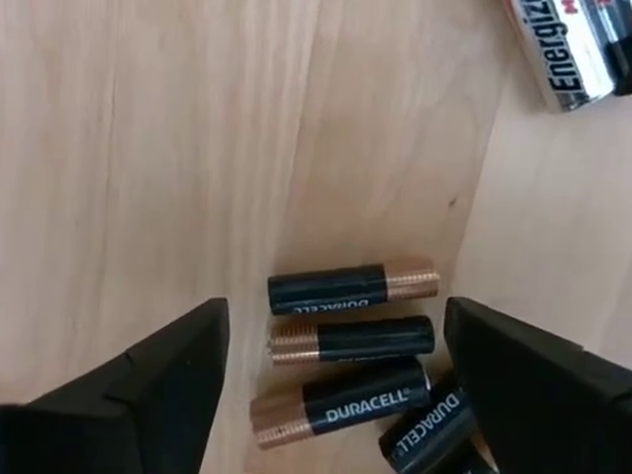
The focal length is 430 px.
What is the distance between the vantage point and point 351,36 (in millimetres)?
101

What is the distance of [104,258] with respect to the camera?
0.114 metres

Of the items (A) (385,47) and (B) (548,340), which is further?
(A) (385,47)

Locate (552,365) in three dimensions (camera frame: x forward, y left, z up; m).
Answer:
(0.069, -0.037, -0.020)

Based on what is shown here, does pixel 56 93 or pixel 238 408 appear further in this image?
pixel 238 408

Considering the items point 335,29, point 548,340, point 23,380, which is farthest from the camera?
point 23,380

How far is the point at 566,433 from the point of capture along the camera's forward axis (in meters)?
0.066

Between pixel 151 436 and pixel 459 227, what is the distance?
8.5 cm

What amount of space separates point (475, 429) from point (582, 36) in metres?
0.097

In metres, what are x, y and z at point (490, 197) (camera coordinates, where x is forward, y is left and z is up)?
(0.111, -0.044, 0.010)

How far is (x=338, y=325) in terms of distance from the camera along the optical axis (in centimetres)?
11.2

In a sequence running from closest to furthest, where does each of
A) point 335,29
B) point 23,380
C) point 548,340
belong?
1. point 548,340
2. point 335,29
3. point 23,380

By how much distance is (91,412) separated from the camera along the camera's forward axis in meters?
0.050

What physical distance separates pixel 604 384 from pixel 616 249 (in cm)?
6.5

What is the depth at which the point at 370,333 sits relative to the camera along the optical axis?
0.110 metres

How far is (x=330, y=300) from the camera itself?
4.23 inches

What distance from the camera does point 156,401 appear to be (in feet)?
0.209

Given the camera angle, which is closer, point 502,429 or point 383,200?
point 502,429

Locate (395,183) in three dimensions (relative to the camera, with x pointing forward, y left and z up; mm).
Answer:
(110, -20, 13)

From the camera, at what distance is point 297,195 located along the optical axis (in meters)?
0.110

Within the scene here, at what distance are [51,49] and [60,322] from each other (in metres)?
0.072

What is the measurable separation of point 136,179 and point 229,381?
62 mm
